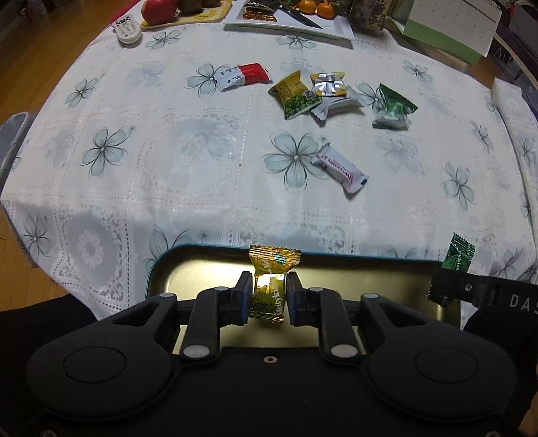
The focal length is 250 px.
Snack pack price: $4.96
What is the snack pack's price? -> $4.96
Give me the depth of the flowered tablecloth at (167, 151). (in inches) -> about 10.8in
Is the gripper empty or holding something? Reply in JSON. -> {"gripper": "holding something"}
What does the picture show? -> A black gripper holds a shiny gold packet over a tray, with more small packets scattered on a floral tablecloth.
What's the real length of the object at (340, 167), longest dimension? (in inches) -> about 2.6in
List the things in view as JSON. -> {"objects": ["floral tablecloth", "small wrapped packets", "gold-coloured tray", "black gripper", "red fruit", "orange fruits"]}
